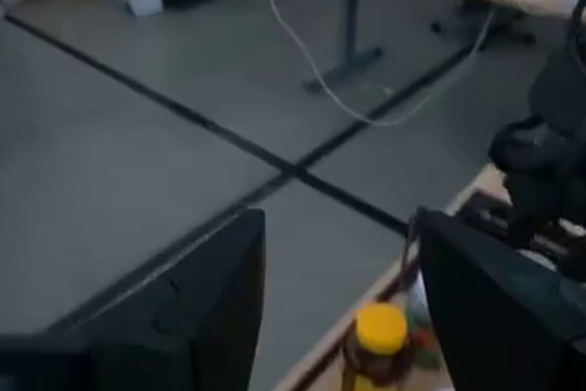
in the cam frame, jaws up or down toward the yellow cap seen at (381, 316)
Answer:
Down
Could you tell me how far to the left or right the yellow cap seen at (381, 316) is from the fingers?
Answer:
Right: 6.3 centimetres
How much farther forward along the approach axis is the yellow cap seen at (381, 316) than the fingertips?
Answer:
31.9 centimetres
